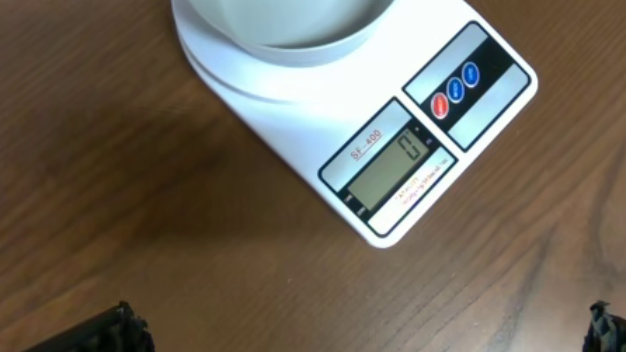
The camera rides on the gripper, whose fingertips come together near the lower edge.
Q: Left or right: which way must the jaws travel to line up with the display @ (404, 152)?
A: right
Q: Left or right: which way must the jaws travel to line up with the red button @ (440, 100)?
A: right
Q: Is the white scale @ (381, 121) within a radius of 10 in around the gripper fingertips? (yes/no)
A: yes
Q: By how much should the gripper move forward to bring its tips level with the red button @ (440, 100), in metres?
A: 0.202
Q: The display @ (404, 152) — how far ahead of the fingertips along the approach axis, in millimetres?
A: 181
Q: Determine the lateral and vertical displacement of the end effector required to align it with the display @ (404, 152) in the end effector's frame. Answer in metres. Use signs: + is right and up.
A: (0.021, -0.034)
